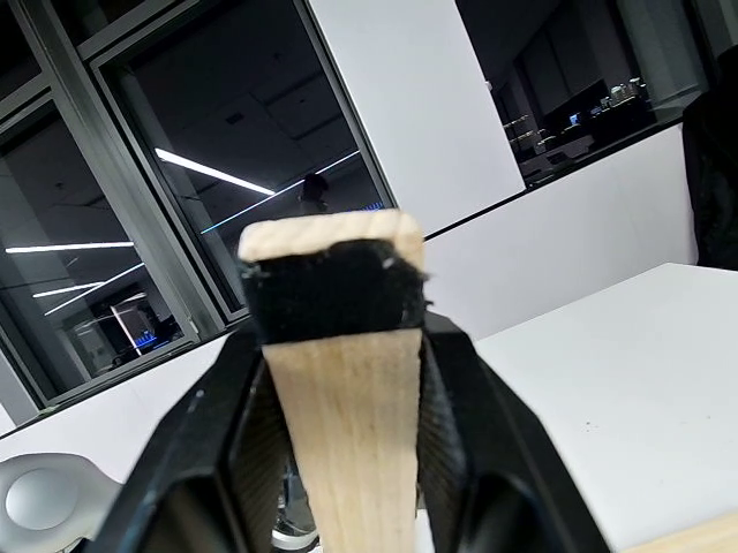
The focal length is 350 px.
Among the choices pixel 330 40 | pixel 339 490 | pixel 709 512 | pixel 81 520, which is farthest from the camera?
pixel 330 40

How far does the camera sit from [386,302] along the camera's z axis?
2.44 inches

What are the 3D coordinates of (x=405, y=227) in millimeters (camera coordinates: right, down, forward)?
(8, -12, 61)

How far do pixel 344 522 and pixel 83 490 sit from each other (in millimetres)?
252

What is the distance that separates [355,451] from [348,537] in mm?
35

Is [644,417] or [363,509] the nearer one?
[363,509]

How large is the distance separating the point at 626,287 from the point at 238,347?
89.8 centimetres

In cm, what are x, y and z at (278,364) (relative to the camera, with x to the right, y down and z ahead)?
(-1.5, 1.3, 6.7)

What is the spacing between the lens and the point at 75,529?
0.739 feet

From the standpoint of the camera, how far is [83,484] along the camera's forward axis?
0.800ft

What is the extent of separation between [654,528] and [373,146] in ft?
4.284

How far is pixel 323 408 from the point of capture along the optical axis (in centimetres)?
7.1

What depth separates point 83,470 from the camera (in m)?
0.248

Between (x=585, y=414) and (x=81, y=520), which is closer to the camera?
(x=81, y=520)

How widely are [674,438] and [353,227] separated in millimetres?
501

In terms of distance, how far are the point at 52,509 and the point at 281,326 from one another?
27.2 cm

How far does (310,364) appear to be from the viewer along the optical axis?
6.7cm

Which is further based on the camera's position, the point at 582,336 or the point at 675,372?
the point at 582,336

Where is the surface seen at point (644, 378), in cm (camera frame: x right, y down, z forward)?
(39.7, 11.3, 48.6)

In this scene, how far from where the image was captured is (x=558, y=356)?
62.9 centimetres

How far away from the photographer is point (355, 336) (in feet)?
0.210

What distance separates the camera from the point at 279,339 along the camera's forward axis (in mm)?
65

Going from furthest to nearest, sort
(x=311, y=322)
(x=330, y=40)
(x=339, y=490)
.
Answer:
(x=330, y=40), (x=339, y=490), (x=311, y=322)
